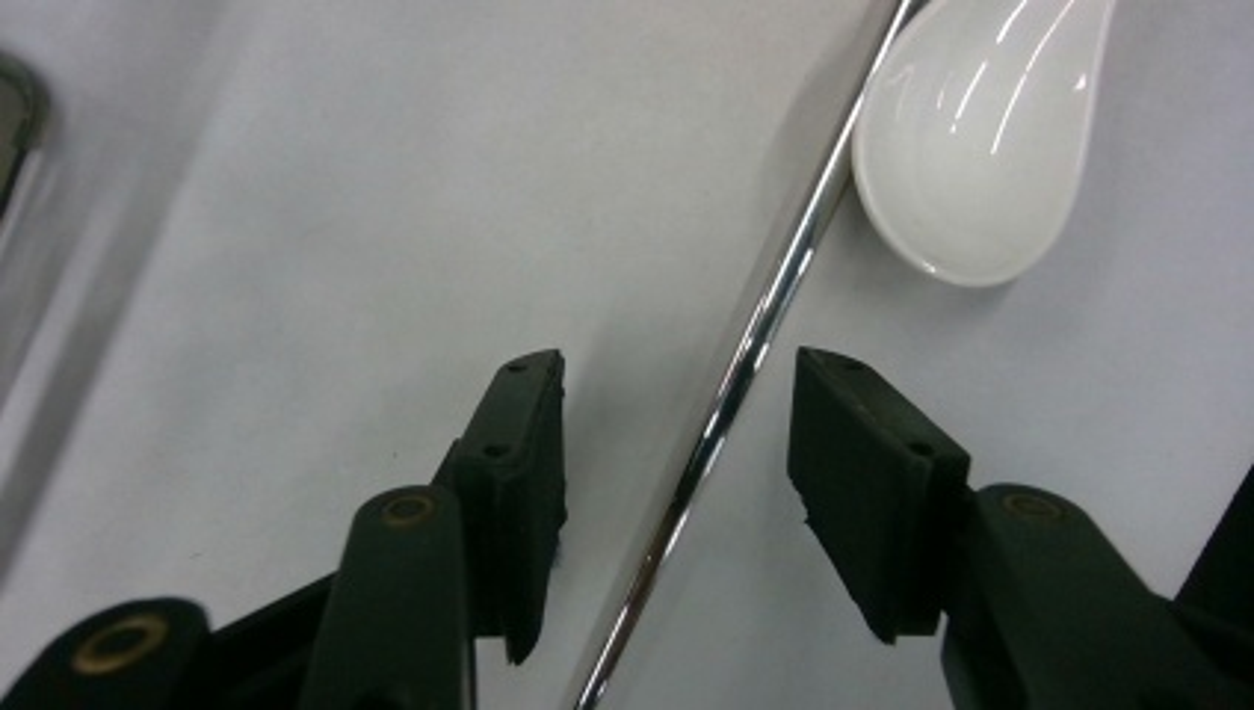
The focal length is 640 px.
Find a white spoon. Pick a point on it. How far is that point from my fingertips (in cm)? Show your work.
Where the fingertips would meet: at (681, 398), depth ≈ 11.4 cm
White spoon: at (980, 96), depth ≈ 11.2 cm
Forward = object depth - fingertip depth = 11.2 - 11.4 = -0.2 cm
Right of the fingertips ≈ 5.2 cm
Down from the fingertips ≈ -5.3 cm
Distance = √(forward² + right² + down²) = √((-0.2)² + 5.2² + (-5.3)²) = 7.4 cm
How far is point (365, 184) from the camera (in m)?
0.12
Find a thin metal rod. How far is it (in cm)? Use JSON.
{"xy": [829, 184], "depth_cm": 12.4}
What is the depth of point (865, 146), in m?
0.11
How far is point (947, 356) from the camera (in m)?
0.13
